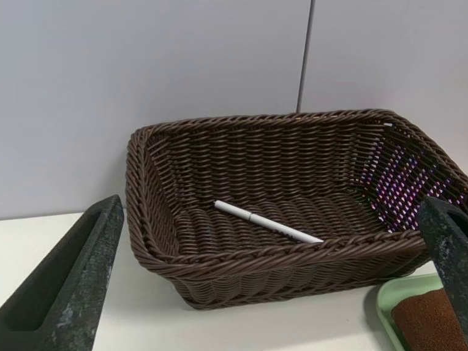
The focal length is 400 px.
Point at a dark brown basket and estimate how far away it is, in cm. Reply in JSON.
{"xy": [334, 172], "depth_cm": 47.4}
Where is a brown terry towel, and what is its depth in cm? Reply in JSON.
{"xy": [424, 316], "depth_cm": 30.7}
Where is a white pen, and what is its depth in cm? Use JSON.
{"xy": [223, 206], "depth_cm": 44.3}
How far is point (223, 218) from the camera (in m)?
0.44
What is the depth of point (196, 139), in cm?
41.4
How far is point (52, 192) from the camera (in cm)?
44.1
